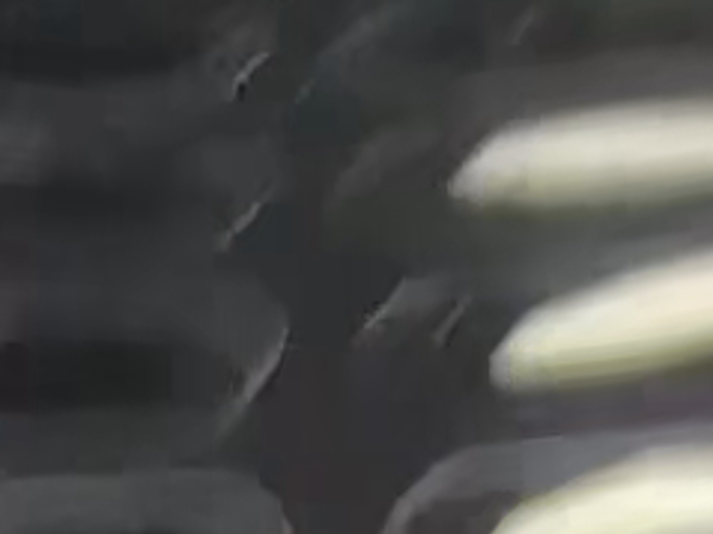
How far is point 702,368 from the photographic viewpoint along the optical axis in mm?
604

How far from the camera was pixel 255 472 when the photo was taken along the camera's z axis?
1.927ft

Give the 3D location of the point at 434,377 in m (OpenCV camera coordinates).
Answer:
(0.027, 0.038, 0.622)

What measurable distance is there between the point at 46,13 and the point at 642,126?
27.8 centimetres

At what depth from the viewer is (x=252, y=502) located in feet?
1.908

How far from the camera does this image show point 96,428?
0.608 metres

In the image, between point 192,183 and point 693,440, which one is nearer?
point 693,440

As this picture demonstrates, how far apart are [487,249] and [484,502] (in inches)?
5.68

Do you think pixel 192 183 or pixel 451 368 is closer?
pixel 451 368

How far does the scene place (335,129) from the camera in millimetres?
768

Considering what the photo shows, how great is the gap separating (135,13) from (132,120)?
89 millimetres

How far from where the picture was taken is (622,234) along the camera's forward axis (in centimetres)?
68.2

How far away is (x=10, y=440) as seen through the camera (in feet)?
2.012

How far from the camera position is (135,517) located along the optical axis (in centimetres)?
57.9

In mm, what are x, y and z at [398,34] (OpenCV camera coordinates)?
(18, -104, 796)

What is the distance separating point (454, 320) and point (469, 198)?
0.214ft

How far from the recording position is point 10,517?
0.578m

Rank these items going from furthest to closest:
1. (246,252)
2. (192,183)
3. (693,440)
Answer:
(192,183)
(246,252)
(693,440)

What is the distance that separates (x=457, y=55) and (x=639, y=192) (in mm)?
135

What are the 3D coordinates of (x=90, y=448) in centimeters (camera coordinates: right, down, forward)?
(-8.5, 5.9, 60.7)

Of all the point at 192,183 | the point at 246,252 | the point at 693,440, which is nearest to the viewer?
the point at 693,440

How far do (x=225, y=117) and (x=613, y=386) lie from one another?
0.231 m

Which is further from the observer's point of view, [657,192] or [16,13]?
[16,13]
